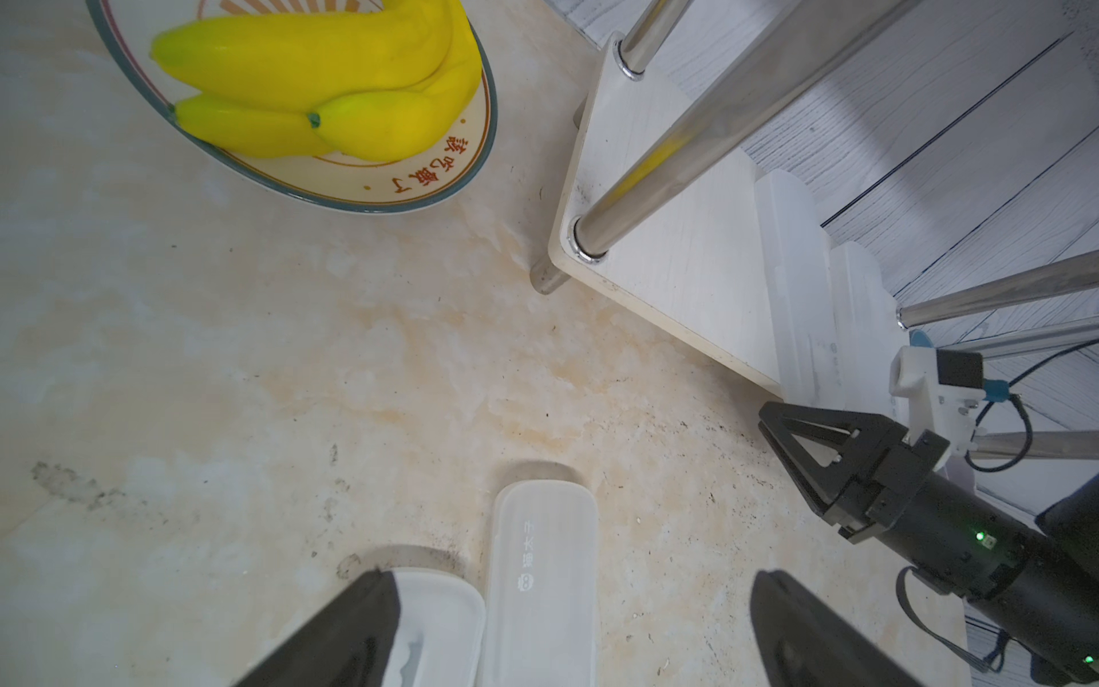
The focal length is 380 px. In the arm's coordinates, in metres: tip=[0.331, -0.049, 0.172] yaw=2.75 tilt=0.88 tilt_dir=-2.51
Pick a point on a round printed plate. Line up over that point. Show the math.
Round printed plate: at (341, 182)
Going straight down, the gripper lands at: (421, 517)
Gap right in the picture ≈ -0.063 m
Gap up in the picture ≈ 0.177 m
Picture right, in the arm's axes = (cos(yaw), sin(yaw)) = (cos(2.75), sin(2.75)) = (-0.924, 0.382)
Picture up, in the arm's axes = (-sin(yaw), cos(yaw)) = (-0.382, -0.924)
Move = gap right * picture right + gap up * picture up = -0.063 * (-0.924, 0.382) + 0.177 * (-0.382, -0.924) = (-0.009, -0.188) m
Goal = tip + move = (0.331, -0.049) + (-0.009, -0.188) = (0.322, -0.237) m
Length of the move = sqrt((-0.009)^2 + (-0.188)^2) = 0.188 m
Lined up already (within 0.02 m)? 0.188 >= 0.02, so no
